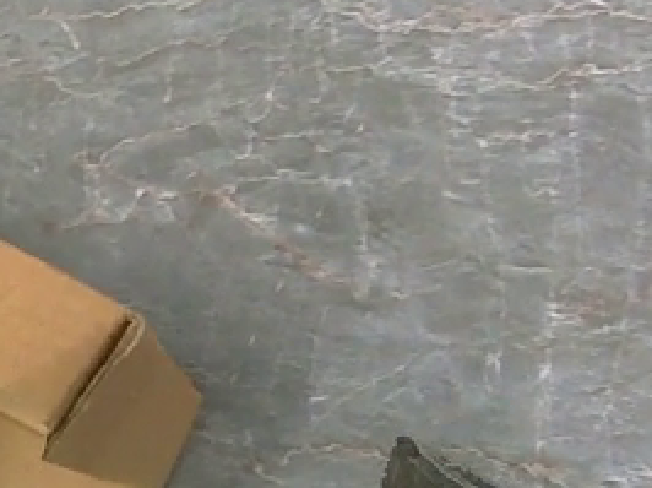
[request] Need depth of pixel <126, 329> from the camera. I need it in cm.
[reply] The camera is 15.7 centimeters from pixel <126, 329>.
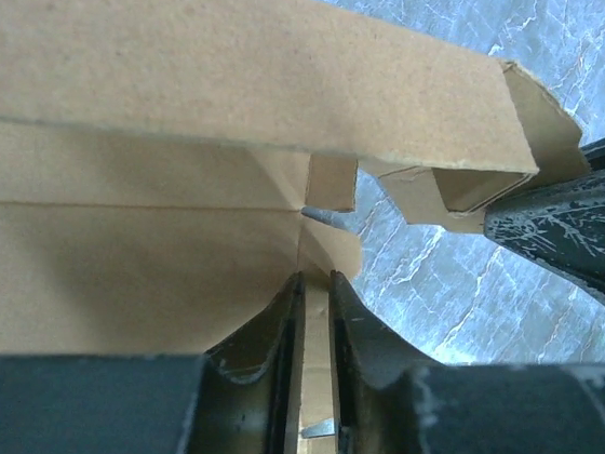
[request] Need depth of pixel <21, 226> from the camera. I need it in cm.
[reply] The camera is 11.6 centimeters from pixel <21, 226>.
